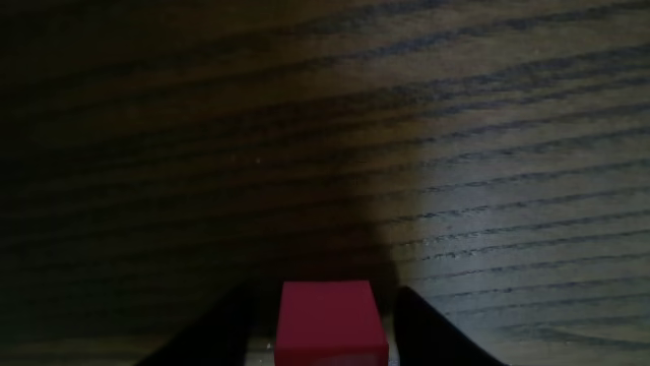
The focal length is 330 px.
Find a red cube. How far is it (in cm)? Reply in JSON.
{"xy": [330, 331], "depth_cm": 7.6}
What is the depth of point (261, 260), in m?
0.098
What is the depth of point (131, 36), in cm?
8.2
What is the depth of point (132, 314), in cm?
10.1
